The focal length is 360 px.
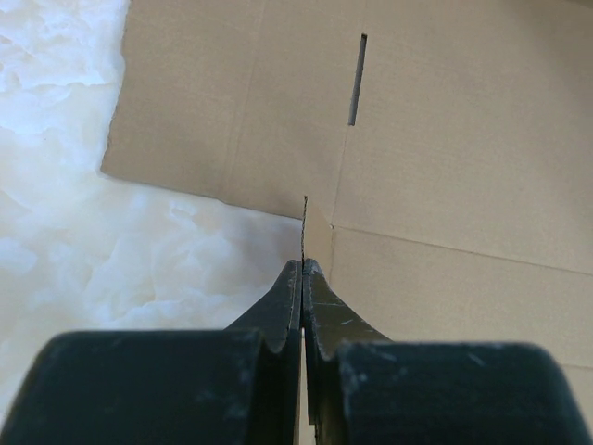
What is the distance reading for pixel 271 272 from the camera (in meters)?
0.193

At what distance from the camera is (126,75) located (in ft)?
0.621

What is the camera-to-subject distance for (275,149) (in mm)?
204

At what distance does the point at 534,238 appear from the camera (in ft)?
0.794

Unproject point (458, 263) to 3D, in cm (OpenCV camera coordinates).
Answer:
(9.7, 2.5, 22.3)

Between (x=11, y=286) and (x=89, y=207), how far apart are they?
0.048 meters

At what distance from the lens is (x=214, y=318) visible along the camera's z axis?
0.182 meters

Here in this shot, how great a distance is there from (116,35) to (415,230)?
20.0cm

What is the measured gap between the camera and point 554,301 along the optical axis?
0.781ft

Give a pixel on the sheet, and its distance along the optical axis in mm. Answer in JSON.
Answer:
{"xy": [445, 139], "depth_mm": 236}

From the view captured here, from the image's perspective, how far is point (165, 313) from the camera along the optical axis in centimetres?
17.6

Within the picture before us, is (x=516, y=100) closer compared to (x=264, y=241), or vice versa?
(x=264, y=241)

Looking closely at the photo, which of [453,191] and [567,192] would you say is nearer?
[453,191]

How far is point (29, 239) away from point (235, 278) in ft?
0.319

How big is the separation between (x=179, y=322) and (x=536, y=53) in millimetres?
311

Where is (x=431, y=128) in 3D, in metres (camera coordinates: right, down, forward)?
(0.085, -0.062, 0.234)

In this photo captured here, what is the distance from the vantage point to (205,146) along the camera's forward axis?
19.4cm
